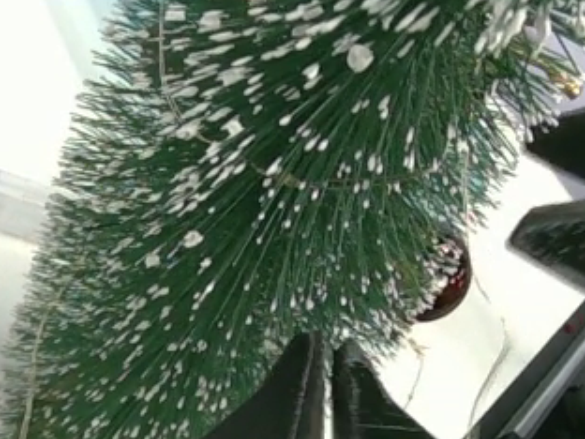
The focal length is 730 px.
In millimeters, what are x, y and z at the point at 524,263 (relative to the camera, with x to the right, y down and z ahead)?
(226, 43, 705)

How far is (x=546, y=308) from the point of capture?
0.69 meters

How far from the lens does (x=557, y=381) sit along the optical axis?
62.5 cm

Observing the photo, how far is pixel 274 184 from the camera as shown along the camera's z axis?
5.62 inches

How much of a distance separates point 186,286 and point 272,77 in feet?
0.19

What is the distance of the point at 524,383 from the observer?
2.018 ft

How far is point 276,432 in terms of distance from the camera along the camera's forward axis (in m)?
0.09

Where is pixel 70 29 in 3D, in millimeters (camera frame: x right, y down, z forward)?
(-156, -134, 530)

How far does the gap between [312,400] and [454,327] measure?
517mm

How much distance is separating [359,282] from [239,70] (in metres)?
0.05

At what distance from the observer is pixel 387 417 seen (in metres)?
0.10

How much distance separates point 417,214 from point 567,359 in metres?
0.57

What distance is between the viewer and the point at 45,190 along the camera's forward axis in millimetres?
446

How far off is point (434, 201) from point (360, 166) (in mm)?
18

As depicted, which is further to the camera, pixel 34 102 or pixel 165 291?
pixel 34 102

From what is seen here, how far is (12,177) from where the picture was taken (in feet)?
1.39

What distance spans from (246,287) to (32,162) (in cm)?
33.4

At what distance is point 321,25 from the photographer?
120mm

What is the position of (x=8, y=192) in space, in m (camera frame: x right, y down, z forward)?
(-0.160, -0.015, 0.418)
